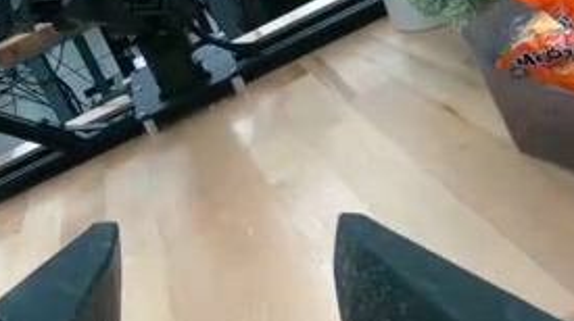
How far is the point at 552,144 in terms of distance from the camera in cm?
41.4

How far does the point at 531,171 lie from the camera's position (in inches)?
16.65

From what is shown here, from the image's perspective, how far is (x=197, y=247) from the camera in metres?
0.484

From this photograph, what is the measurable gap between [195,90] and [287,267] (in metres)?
0.358

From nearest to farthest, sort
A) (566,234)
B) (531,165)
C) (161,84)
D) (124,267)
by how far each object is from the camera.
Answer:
(566,234), (531,165), (124,267), (161,84)

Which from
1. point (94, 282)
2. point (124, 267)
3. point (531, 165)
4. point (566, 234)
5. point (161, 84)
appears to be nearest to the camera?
point (94, 282)

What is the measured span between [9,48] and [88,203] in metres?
0.164

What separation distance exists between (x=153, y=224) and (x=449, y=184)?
0.230 metres

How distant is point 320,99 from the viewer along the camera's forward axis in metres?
0.634

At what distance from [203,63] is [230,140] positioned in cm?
17.7

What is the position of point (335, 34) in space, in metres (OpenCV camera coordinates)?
(0.049, -0.140, 0.770)

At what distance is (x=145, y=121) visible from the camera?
2.394 feet

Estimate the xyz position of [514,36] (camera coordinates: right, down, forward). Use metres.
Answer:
(0.127, -0.072, 0.418)

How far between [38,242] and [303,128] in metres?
0.260

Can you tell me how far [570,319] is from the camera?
1.045ft

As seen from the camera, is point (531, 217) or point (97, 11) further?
point (97, 11)

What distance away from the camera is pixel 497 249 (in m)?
0.375

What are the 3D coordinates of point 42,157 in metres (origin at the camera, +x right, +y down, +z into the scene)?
(-0.283, -0.003, 0.748)

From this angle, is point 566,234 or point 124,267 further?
point 124,267

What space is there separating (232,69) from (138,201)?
222 millimetres

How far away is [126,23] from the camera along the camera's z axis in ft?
1.975

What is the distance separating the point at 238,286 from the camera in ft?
1.391
